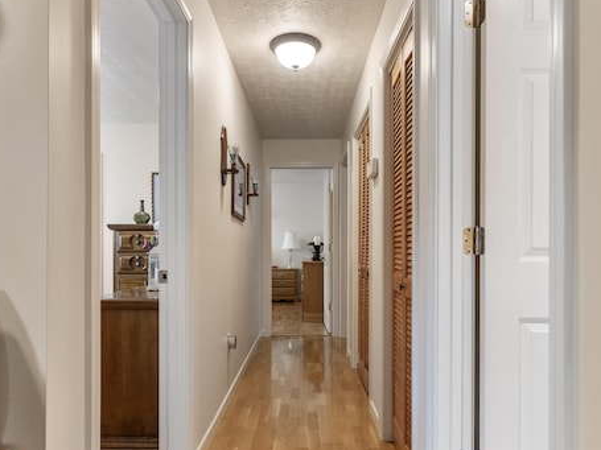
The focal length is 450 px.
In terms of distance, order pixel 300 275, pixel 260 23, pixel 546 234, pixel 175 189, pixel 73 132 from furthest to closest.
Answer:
pixel 300 275 > pixel 260 23 > pixel 175 189 > pixel 546 234 > pixel 73 132

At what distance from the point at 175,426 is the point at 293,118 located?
3385mm

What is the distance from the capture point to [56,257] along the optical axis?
0.99 m

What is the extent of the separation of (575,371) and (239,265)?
10.3 feet

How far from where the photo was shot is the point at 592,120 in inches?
29.4

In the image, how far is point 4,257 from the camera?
0.95 meters

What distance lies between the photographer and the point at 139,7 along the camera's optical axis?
261 cm

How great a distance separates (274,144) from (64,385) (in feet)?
15.5

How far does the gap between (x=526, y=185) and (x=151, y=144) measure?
436cm

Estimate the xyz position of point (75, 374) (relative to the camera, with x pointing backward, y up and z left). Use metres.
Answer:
(-1.06, -0.36, 0.53)

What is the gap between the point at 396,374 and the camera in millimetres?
2446

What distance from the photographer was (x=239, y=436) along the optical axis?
2569 millimetres

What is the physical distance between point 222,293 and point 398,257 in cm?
119

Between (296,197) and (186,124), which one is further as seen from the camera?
(296,197)

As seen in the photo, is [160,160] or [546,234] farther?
[160,160]

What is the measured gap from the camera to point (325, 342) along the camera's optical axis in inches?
205

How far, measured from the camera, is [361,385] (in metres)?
3.53

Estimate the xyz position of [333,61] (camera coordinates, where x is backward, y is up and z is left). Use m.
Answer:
(-3.35, 1.19, -0.24)

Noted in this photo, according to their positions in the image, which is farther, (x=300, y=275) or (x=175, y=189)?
(x=300, y=275)

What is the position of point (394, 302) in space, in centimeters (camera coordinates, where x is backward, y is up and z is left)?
(-254, -44, -53)

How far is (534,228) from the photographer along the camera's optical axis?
1.45 m

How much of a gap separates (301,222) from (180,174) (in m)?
7.13

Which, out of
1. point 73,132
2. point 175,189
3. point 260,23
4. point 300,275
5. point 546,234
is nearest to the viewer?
point 73,132
